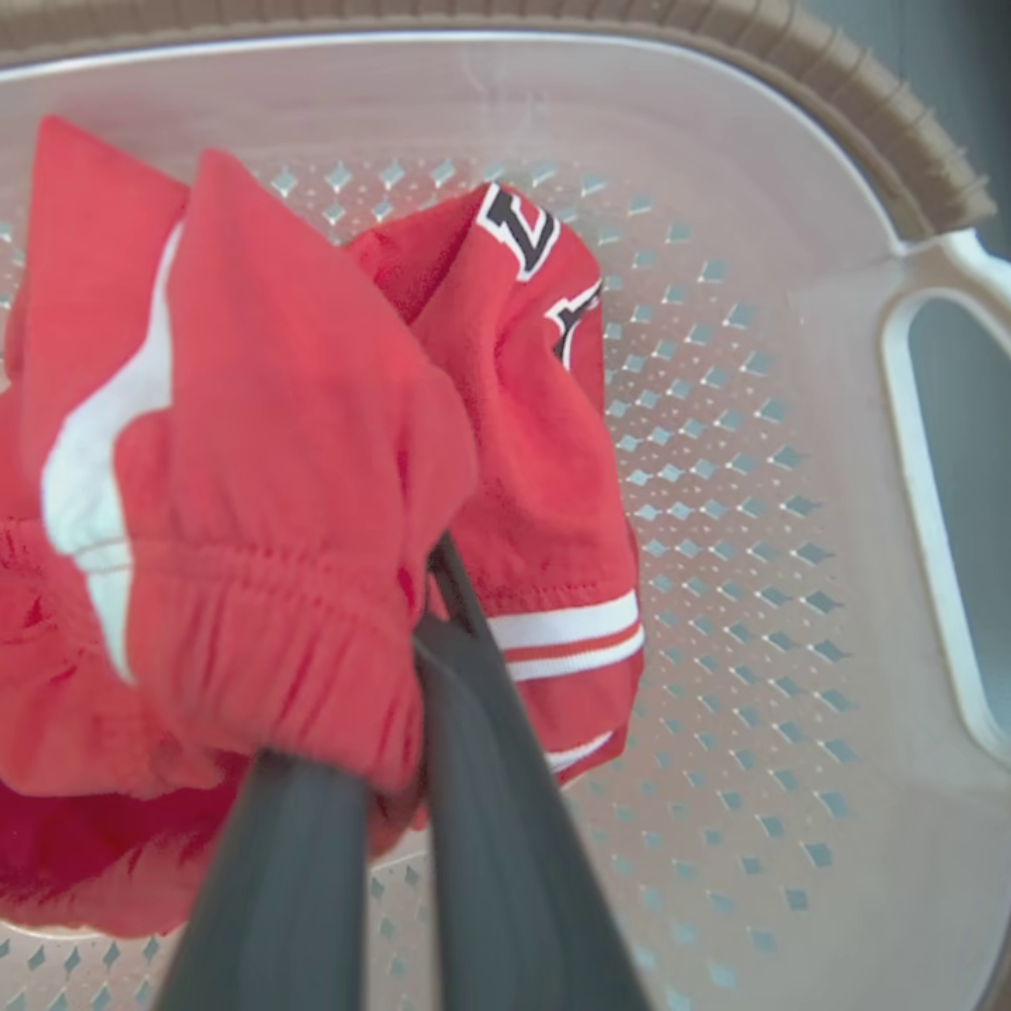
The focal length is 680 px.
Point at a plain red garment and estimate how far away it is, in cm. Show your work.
Location: (487, 275)
Endpoints: (453, 200), (634, 699)
Span in pixels = √((634 − 453)² + (699 − 200)²) = 531 px
True span ≈ 12.5 cm
Depth = focal length × true span / span in pixels = 680 × 12.5 / 531 = 16.0 cm
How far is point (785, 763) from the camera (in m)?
0.182
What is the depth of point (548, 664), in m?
0.154
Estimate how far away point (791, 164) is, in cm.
13.6
